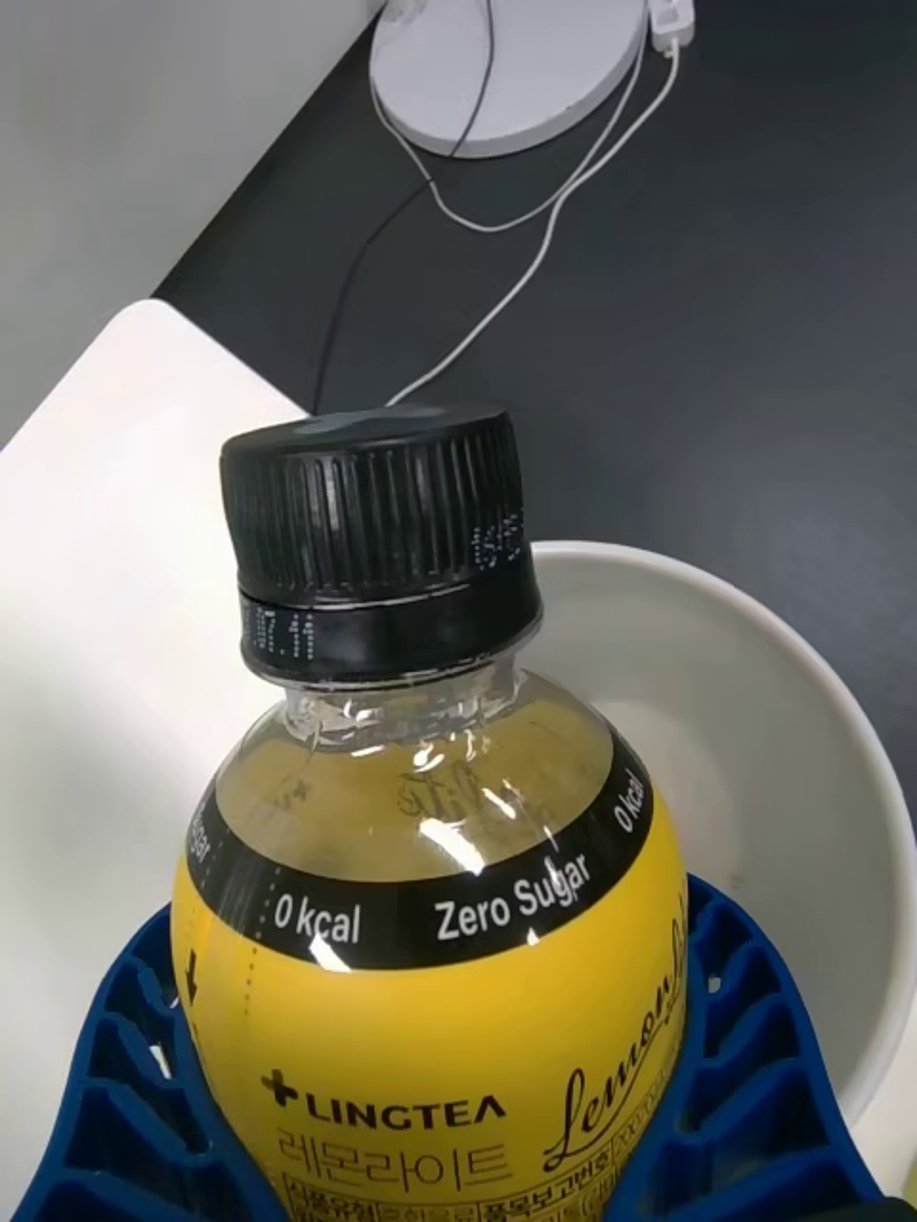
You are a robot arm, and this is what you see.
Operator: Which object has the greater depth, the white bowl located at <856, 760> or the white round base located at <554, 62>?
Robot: white round base
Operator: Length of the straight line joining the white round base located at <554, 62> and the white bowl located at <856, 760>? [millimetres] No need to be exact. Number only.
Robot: 1638
